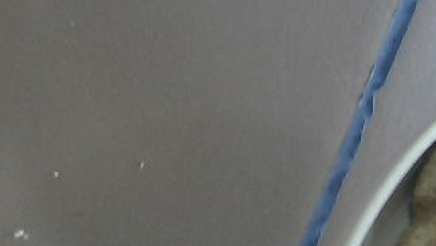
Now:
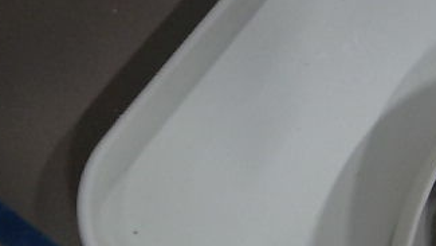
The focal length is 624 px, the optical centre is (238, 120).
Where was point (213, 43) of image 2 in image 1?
out of view
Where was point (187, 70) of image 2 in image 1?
out of view
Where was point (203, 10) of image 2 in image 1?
out of view
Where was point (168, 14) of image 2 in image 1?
out of view
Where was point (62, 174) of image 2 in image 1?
out of view
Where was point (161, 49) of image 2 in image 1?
out of view
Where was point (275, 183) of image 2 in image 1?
out of view
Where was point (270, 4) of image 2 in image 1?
out of view
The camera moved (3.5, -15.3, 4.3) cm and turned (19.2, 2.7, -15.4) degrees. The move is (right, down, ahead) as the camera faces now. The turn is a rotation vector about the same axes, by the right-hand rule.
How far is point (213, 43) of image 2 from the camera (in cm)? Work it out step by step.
Match in image 1: out of view, so can't triangulate
Depth by eye: about 21.5 cm
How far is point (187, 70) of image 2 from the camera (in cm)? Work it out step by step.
Match in image 1: out of view, so can't triangulate
Depth by eye: about 21.0 cm
